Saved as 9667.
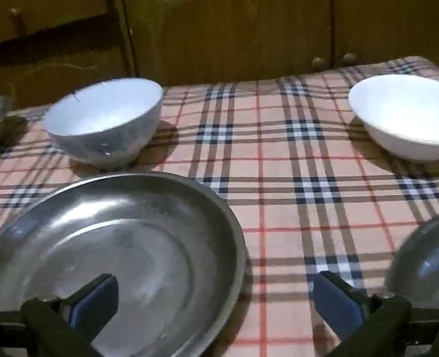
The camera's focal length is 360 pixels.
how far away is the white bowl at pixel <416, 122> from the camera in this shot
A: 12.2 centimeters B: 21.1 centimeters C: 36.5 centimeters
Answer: C
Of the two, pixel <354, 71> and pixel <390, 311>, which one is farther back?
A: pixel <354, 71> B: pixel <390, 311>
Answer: A
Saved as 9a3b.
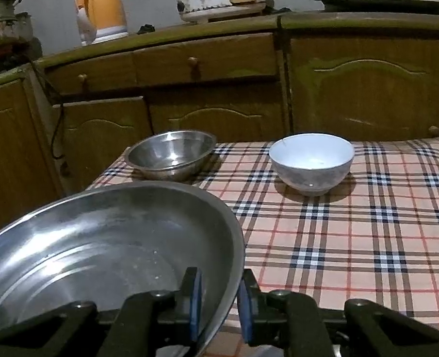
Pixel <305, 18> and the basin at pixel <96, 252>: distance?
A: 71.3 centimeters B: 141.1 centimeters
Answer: A
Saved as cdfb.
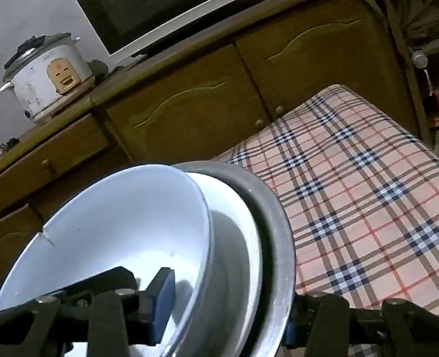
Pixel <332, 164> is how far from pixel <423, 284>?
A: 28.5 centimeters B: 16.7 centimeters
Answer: A
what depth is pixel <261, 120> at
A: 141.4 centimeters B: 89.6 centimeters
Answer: B
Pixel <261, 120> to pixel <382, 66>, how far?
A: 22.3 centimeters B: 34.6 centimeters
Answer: B
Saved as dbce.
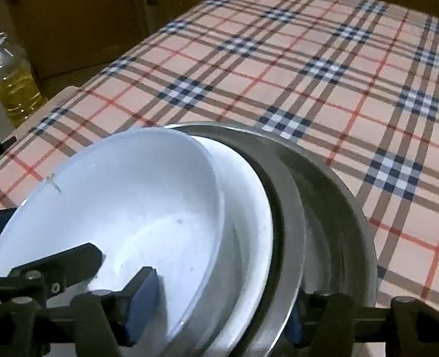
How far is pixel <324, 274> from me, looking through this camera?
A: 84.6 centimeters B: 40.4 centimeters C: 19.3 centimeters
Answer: C
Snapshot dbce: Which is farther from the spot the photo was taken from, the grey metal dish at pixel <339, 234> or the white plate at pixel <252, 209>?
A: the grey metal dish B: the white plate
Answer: A
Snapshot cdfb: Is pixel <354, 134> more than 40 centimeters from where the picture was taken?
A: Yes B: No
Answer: A
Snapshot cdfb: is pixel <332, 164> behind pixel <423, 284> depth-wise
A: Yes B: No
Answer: A
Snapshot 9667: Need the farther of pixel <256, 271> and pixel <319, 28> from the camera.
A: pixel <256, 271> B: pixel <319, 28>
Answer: B
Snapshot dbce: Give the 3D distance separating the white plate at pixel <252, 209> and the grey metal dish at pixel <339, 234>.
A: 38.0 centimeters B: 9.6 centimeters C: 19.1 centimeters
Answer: B
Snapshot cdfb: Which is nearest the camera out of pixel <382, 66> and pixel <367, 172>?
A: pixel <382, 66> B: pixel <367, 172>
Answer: B
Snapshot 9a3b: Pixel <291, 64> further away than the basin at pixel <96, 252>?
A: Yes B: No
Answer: A
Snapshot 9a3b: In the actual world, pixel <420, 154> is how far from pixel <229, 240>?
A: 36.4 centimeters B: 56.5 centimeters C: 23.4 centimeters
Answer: B
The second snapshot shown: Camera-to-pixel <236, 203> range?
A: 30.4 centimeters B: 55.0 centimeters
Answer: B
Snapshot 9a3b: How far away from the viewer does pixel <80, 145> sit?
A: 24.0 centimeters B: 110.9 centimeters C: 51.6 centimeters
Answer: B
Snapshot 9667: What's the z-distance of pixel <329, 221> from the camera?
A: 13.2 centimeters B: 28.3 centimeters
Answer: B
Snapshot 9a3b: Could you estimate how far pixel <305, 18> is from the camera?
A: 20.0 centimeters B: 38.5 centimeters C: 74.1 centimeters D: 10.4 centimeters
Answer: C
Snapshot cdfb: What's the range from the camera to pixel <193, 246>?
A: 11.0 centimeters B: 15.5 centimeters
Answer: B
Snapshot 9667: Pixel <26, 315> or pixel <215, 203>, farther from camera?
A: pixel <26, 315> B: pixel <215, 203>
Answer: B
